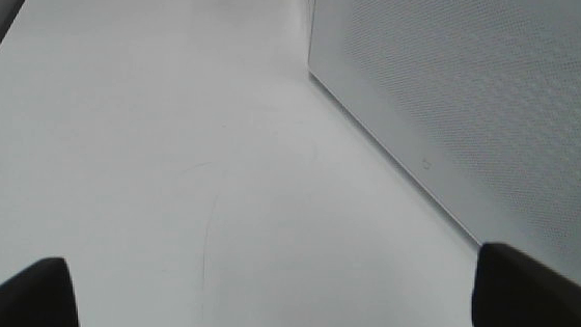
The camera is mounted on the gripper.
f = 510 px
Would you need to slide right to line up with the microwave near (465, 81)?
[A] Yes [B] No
A
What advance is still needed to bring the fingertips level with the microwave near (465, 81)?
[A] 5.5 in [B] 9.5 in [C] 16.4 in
B
